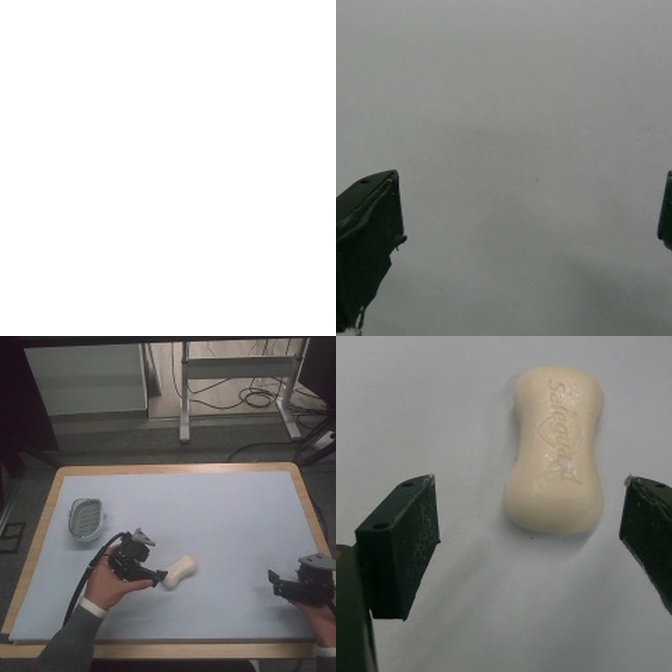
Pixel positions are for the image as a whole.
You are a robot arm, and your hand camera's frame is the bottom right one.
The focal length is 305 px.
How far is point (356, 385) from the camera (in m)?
0.183
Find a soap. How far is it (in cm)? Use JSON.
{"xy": [557, 454], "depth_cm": 14.9}
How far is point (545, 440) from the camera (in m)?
0.152
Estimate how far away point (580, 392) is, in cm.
16.2
